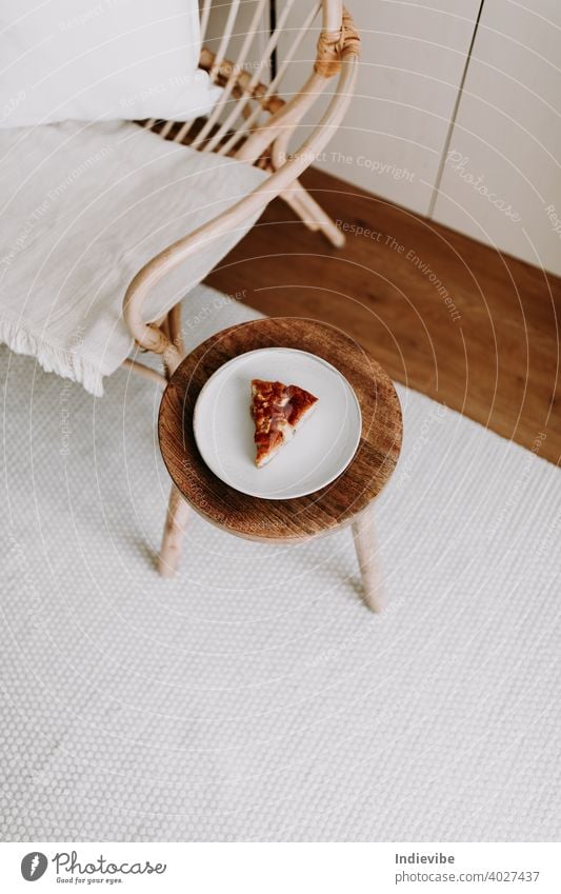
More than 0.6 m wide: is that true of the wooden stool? Nope.
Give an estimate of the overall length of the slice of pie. The maximum extent of the slice of pie is roughly 0.11 m.
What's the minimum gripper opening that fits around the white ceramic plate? Side to side, the width of the white ceramic plate is about 0.21 m.
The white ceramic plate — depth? The white ceramic plate is at a depth of 1.52 m.
